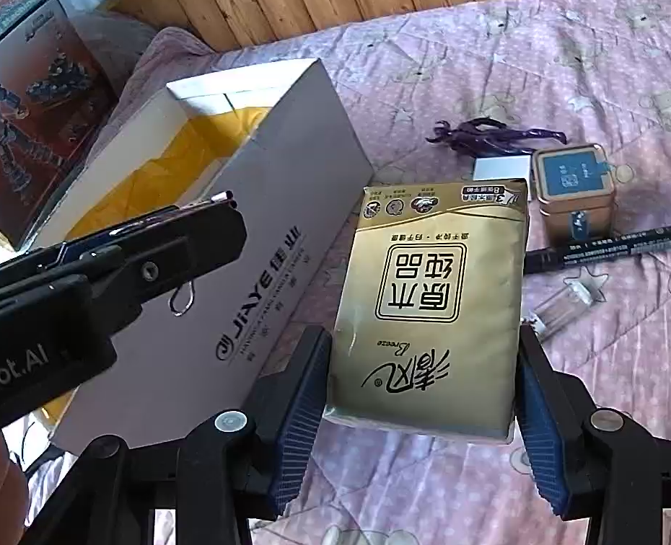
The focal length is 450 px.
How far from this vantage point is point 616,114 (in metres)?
0.30

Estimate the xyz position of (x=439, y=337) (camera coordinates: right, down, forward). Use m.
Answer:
(0.025, 0.016, 0.108)

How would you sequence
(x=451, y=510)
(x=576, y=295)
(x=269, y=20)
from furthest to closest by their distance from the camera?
(x=269, y=20) → (x=576, y=295) → (x=451, y=510)

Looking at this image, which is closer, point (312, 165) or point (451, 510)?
point (451, 510)

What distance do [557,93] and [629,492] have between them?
387mm

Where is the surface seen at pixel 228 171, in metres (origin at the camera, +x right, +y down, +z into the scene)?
(-0.065, -0.059, 0.256)

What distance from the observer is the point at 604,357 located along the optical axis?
8.39 inches

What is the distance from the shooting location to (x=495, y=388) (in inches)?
3.79

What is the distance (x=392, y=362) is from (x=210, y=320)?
17.9 cm

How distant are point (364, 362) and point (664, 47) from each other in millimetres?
456

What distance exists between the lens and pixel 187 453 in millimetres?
74

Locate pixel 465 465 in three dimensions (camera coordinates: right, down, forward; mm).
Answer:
(66, 107, 219)

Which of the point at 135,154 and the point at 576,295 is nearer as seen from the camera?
the point at 576,295

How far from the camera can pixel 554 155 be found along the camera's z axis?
24.9 cm

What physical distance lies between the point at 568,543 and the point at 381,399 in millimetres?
157

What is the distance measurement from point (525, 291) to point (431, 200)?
0.540 ft

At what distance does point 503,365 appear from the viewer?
9.8 centimetres

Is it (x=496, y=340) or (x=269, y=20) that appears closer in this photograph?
(x=496, y=340)

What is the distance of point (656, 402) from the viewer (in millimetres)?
184

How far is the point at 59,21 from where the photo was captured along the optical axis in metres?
0.73

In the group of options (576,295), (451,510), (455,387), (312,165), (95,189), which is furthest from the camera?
(95,189)

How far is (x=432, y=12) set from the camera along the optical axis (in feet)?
1.73

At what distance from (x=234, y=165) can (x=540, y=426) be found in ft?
0.74
